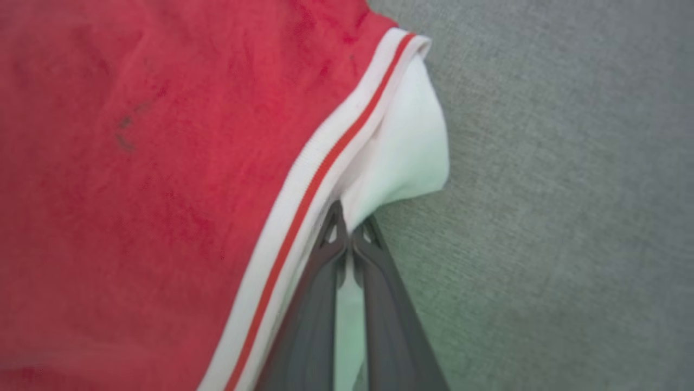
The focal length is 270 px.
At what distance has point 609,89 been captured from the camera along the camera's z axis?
0.354 feet

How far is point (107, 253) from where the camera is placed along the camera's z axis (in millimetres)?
98

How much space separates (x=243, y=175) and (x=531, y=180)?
11.3 centimetres

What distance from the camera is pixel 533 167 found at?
0.105 metres

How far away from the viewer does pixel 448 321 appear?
10.2 centimetres

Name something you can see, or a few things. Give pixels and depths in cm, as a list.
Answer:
- sleeve (407, 157): 9.2 cm

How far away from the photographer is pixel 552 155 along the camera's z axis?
0.105 meters

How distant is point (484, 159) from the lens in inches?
4.11

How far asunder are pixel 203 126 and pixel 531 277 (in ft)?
0.463

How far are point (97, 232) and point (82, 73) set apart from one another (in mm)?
63

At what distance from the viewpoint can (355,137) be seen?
9.3 centimetres

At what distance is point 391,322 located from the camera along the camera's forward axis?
0.059m

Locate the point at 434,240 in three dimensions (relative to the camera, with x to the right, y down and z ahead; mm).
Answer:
(34, 18, 103)

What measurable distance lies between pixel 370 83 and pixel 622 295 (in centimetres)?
13.5

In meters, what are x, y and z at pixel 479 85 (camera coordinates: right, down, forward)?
(0.054, -0.044, 0.106)
